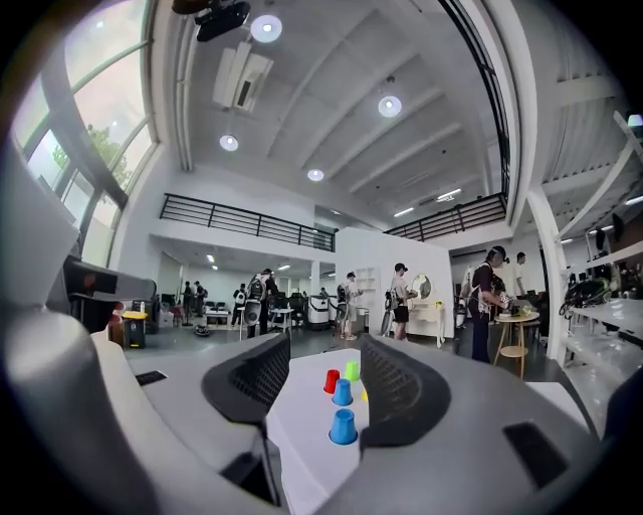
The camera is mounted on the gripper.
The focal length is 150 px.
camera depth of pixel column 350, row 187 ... 6.87 m
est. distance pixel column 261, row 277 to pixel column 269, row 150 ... 4.64 m
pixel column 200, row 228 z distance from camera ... 3.59 m
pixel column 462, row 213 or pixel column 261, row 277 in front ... pixel column 261, row 277
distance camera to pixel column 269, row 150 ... 4.60 m
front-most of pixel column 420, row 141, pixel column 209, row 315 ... pixel column 209, row 315
